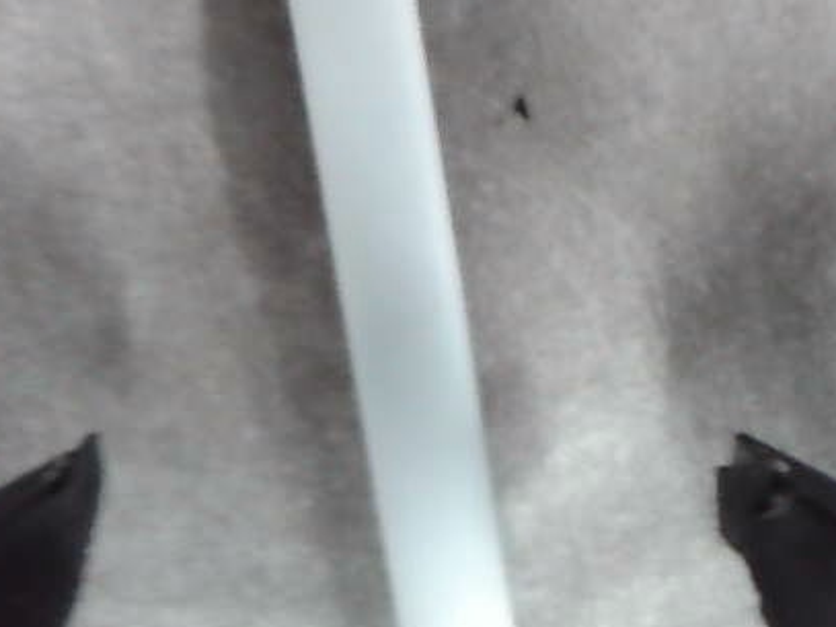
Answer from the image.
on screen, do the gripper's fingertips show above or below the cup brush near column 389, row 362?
below
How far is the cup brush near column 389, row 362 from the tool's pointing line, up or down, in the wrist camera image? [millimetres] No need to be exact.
up by 6mm
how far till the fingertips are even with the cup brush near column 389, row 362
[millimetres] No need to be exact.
22mm
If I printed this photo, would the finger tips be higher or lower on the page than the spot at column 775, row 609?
higher
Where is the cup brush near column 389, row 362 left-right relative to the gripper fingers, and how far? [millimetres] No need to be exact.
left by 4mm
